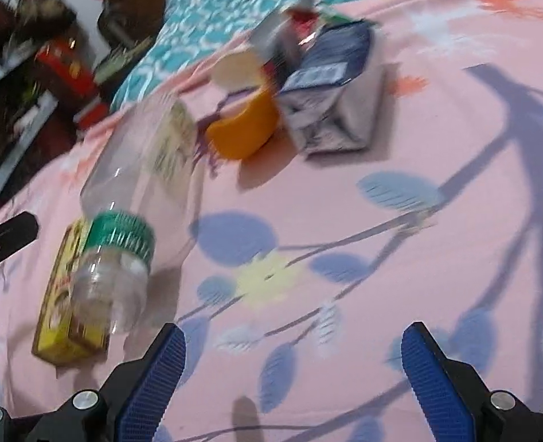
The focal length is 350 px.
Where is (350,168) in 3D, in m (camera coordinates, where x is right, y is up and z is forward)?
(0.044, 0.030, 0.195)

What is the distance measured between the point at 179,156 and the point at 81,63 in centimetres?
211.7

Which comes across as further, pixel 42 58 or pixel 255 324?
pixel 42 58

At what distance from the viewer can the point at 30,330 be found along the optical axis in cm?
24.4

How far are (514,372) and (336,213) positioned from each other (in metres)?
0.11

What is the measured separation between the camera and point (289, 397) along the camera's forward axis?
124mm

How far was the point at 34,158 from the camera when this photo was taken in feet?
5.09

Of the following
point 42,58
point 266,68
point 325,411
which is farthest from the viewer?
point 42,58

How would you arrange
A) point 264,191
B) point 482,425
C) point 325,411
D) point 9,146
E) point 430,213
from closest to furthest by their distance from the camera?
point 482,425 → point 325,411 → point 430,213 → point 264,191 → point 9,146

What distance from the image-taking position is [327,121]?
19.1 centimetres

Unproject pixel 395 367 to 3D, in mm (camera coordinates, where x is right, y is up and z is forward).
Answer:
(45, -53, 114)

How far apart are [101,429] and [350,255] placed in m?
0.12

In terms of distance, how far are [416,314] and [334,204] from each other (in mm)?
76

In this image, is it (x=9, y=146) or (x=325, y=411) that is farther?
(x=9, y=146)

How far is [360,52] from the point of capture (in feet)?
0.64

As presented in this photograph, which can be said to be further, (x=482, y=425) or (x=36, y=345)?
(x=36, y=345)

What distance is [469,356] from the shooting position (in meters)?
0.10

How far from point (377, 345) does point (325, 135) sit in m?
0.12

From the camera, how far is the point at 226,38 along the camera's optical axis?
0.56 m

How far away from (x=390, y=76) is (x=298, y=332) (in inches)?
8.22

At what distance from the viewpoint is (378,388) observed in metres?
0.11

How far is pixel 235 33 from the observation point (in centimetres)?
56.0

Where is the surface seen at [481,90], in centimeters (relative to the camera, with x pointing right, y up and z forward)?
(13.7, 8.9, 19.3)
